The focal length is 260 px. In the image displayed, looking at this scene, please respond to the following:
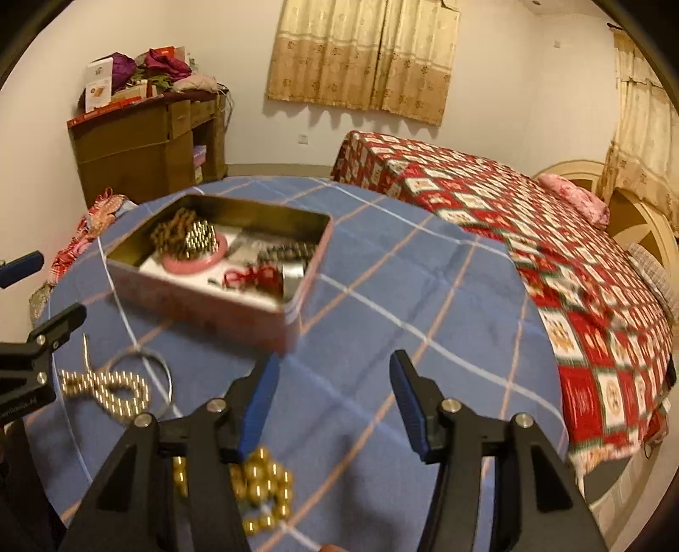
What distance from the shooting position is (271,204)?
0.896 ft

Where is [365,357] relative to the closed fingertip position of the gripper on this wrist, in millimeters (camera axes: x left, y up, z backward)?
(-26, -16, -69)

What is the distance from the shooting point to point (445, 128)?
6.301 ft

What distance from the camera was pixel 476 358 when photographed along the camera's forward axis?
0.202 m

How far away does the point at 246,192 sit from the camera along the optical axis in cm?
37.8

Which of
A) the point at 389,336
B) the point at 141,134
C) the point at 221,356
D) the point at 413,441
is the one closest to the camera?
the point at 413,441

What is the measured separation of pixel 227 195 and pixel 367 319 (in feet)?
0.970

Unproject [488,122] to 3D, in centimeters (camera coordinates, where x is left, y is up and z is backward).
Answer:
(-156.8, 167.3, -184.8)

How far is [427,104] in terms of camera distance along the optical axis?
1716 millimetres

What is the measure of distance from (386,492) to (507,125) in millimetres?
3105

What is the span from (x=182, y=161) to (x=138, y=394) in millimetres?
1266

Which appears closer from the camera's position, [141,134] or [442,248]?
[442,248]

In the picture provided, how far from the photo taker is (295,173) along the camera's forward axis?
6.932 ft

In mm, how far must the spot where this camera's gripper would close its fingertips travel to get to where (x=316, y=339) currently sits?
78

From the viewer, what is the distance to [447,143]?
6.681 feet

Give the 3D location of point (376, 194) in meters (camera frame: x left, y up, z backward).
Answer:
(-0.078, 0.167, -0.430)

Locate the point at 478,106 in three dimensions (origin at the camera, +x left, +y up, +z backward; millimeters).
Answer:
(-1407, 1761, -1736)

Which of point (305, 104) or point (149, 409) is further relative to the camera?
point (305, 104)

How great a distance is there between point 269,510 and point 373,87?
233.3 cm

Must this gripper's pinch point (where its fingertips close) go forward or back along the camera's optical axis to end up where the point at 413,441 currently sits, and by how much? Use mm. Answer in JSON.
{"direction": "back", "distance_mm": 57}

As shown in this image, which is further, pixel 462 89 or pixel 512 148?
pixel 512 148

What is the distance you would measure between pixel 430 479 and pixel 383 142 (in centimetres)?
115.5

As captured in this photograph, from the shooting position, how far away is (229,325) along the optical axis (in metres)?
0.179

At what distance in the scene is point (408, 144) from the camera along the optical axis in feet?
3.426

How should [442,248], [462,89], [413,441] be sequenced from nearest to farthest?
[413,441], [442,248], [462,89]

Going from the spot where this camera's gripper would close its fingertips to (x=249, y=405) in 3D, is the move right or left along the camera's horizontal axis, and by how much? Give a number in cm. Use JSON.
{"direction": "left", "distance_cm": 2.8}

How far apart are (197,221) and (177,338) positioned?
0.161m
